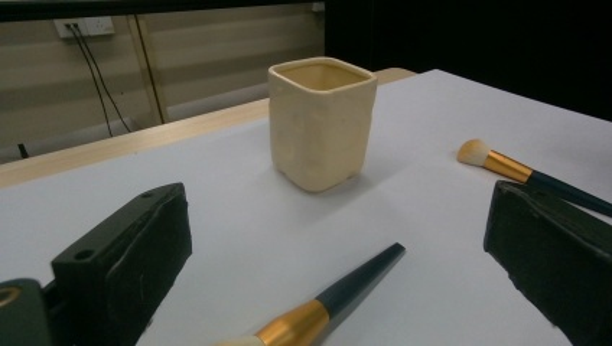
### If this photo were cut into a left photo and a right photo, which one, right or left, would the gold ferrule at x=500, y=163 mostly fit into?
right

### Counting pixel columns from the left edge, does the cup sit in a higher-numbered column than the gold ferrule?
no

